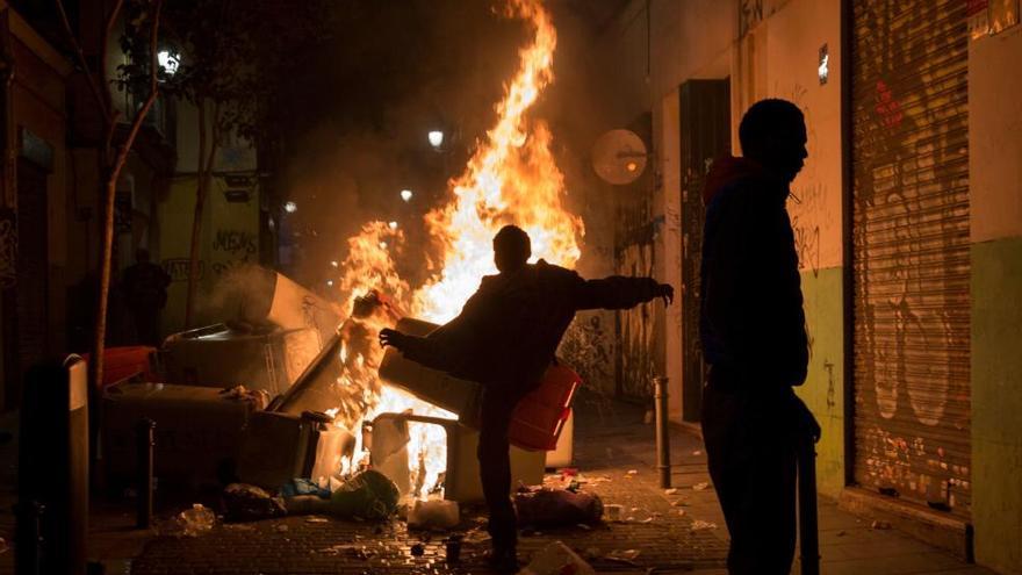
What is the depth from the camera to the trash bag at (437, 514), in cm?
669.5
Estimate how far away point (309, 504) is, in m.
7.207
